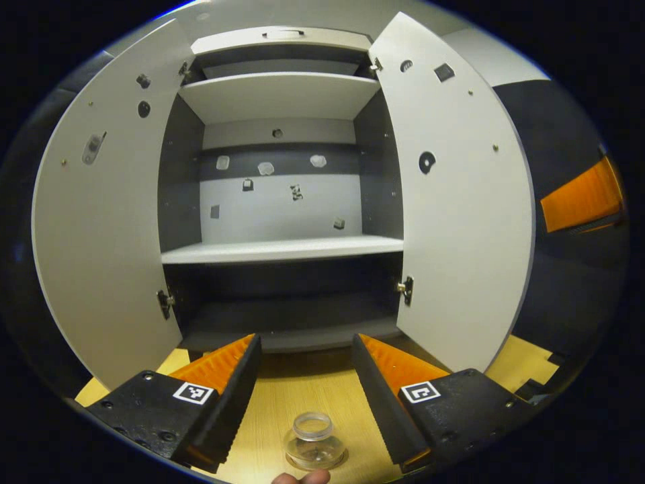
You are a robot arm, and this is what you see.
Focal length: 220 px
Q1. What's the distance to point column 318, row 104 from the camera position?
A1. 508 millimetres

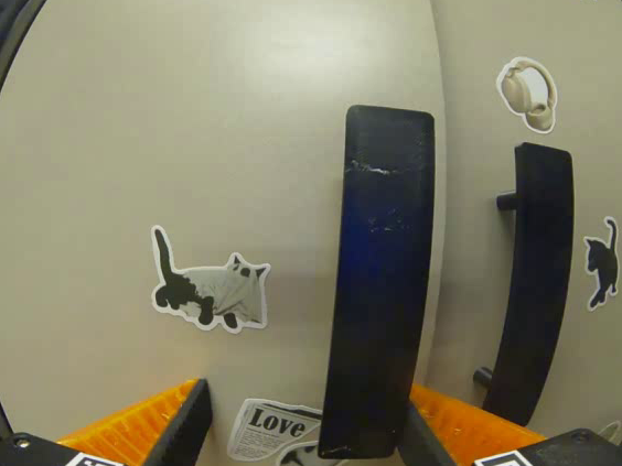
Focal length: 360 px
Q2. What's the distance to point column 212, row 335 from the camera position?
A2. 138 millimetres

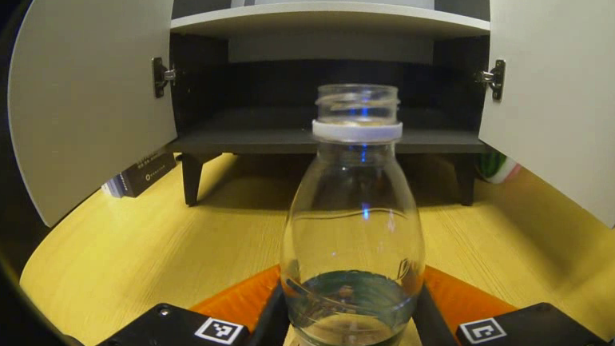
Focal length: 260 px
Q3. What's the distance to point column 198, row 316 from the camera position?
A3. 82 millimetres

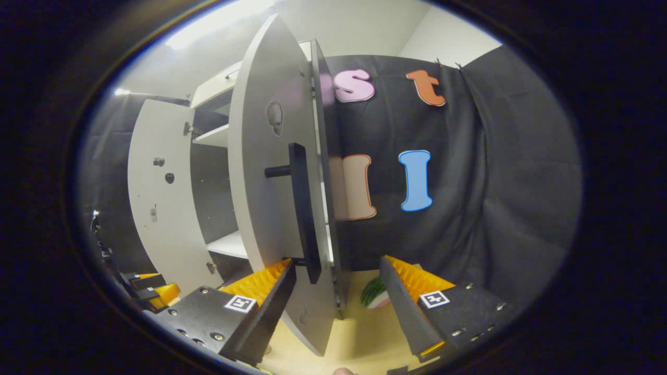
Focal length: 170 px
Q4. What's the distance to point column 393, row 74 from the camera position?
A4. 552 millimetres

